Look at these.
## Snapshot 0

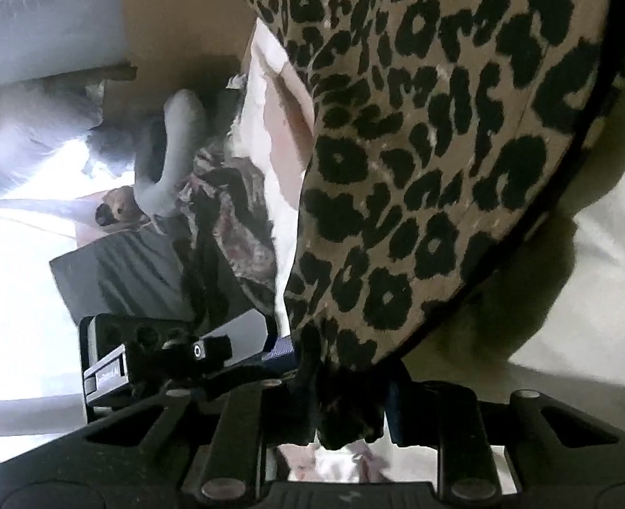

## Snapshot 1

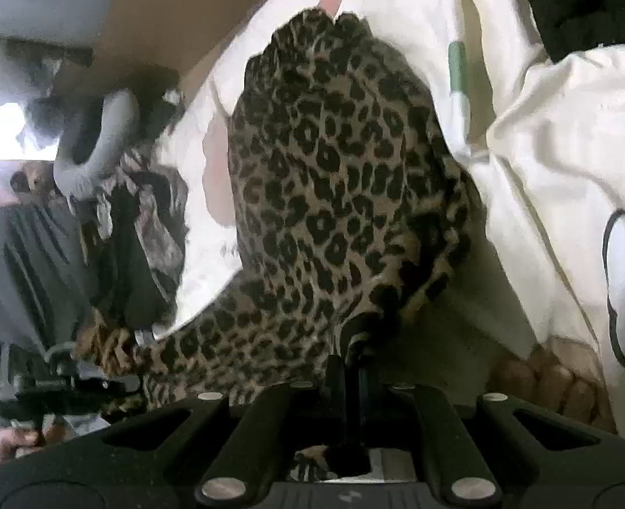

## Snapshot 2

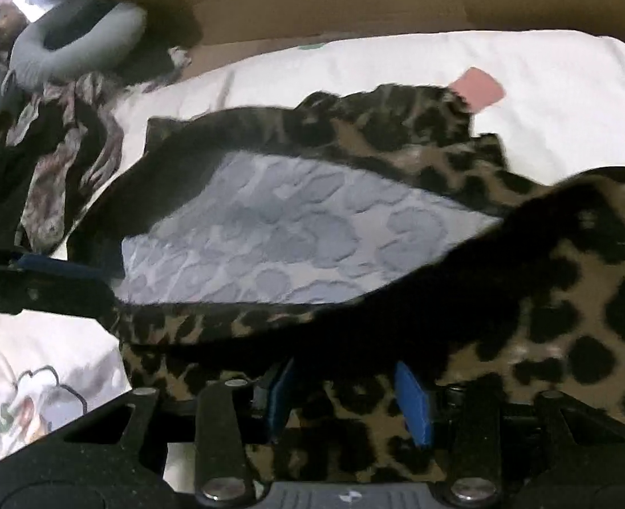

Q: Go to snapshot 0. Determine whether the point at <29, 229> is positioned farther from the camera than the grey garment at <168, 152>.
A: Yes
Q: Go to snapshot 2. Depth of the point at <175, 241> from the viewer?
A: Approximately 0.256 m
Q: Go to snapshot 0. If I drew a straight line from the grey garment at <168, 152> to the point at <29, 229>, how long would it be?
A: Approximately 0.554 m
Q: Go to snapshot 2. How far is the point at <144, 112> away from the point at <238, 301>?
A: Approximately 0.451 m
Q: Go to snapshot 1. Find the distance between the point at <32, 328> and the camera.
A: Approximately 0.874 m
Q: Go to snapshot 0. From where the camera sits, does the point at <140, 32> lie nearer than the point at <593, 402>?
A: No
